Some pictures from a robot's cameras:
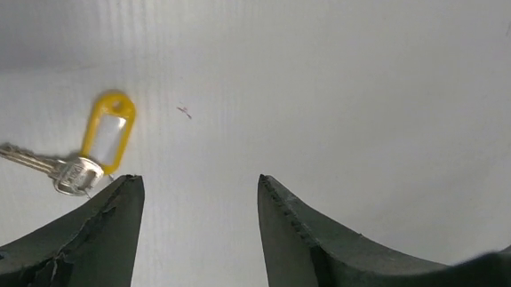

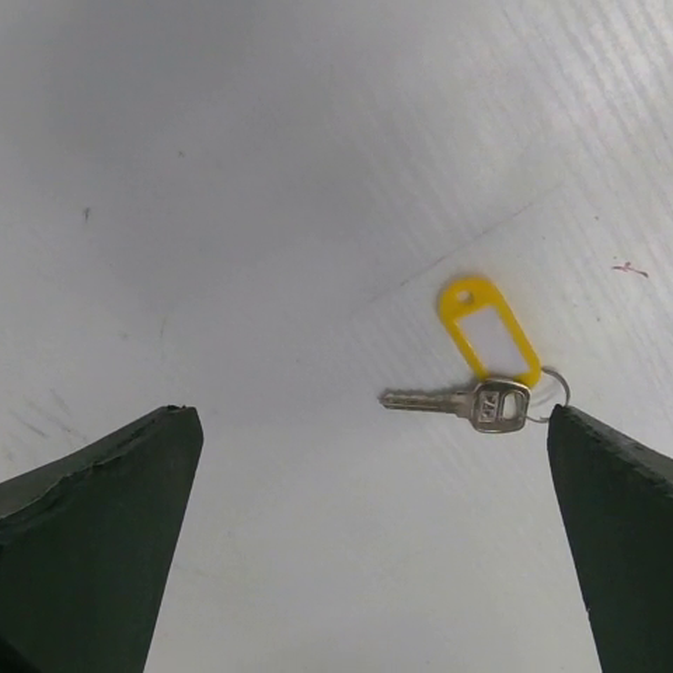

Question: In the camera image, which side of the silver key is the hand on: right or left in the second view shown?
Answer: Left

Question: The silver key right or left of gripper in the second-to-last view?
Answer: Left

